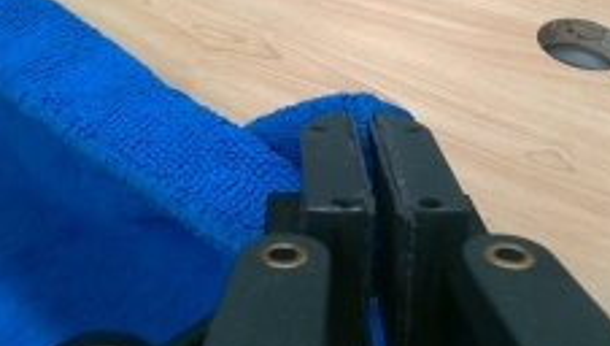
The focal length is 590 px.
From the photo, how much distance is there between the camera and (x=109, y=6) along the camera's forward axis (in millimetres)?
351

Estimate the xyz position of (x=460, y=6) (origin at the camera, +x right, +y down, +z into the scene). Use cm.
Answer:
(9.4, -10.0, 34.6)

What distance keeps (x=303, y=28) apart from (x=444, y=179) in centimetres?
26.4

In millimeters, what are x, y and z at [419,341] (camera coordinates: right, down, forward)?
(15, 23, 81)

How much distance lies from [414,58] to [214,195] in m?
0.221

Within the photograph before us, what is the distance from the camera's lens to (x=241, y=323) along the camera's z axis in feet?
0.197

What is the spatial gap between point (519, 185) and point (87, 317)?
0.590ft

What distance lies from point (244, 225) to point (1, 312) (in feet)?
0.486

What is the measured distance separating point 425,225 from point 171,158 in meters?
0.068

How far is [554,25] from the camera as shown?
332 millimetres

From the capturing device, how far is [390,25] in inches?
13.14

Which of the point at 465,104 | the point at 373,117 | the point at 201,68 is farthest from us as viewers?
the point at 201,68

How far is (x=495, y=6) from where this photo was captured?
34.5 cm

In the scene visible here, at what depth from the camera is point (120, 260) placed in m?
0.225

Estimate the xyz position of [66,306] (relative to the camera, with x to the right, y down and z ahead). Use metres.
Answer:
(-0.086, 0.048, 0.216)

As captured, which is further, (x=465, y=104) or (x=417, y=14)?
(x=417, y=14)

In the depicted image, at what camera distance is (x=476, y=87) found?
296 millimetres

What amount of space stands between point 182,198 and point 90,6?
0.279 meters

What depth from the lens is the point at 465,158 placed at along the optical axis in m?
0.264

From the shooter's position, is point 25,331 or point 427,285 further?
point 25,331

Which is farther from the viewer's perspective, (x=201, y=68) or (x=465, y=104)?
(x=201, y=68)

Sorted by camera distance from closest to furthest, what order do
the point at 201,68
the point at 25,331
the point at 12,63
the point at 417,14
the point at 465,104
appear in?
the point at 12,63
the point at 25,331
the point at 465,104
the point at 201,68
the point at 417,14

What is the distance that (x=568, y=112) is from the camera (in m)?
0.283
